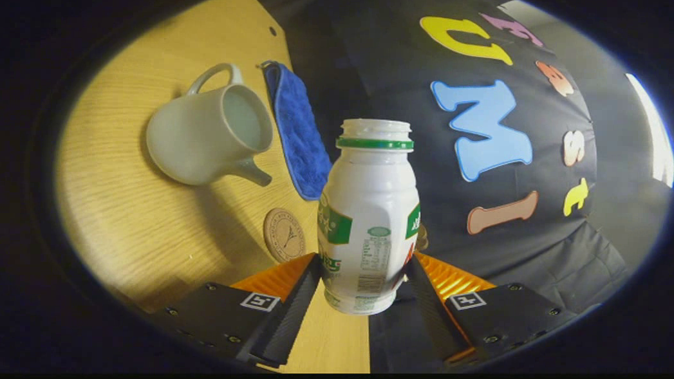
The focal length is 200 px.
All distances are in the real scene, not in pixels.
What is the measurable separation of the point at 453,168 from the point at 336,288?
0.487 metres

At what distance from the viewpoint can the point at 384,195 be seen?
0.309 feet

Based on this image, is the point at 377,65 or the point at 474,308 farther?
the point at 377,65

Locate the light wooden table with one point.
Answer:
(131,215)

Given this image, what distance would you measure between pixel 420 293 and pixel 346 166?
0.099m

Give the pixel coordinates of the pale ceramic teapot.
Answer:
(207, 125)

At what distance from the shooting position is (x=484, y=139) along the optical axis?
16.16 inches

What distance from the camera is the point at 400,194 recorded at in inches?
3.80

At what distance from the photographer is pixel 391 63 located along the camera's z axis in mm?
392

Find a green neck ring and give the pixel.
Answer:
(375, 145)

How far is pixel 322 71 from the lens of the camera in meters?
0.426

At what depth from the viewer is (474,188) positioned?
0.467 m

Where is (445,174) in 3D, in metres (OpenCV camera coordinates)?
(0.292, -0.049, 0.470)

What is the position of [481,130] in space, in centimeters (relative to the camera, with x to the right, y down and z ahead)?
(40.1, -19.1, 40.2)

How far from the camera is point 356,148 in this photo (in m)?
0.095

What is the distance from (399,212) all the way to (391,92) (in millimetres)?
452

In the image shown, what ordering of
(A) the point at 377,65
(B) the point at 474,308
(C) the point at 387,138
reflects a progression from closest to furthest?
(B) the point at 474,308
(C) the point at 387,138
(A) the point at 377,65

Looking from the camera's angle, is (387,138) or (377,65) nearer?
(387,138)

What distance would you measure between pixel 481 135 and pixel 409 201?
0.511 metres

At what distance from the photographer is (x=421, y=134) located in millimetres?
446
